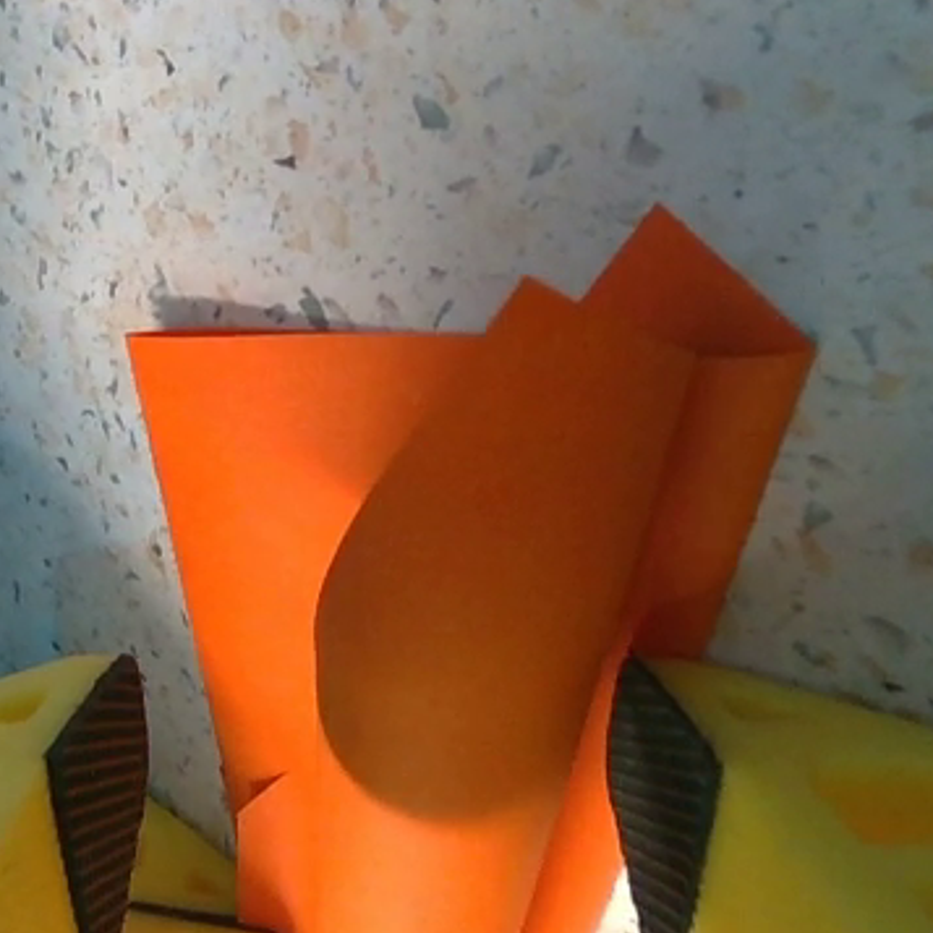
[request] How much should the hand move up or down, in its own frame, to line up with the curled paper at 414,526 (m)? A rough figure will do.
[reply] up 0.01 m
[request] Estimate how far from the lens the curled paper at 414,526 is. Use m. A rough figure will do.
[reply] 0.10 m
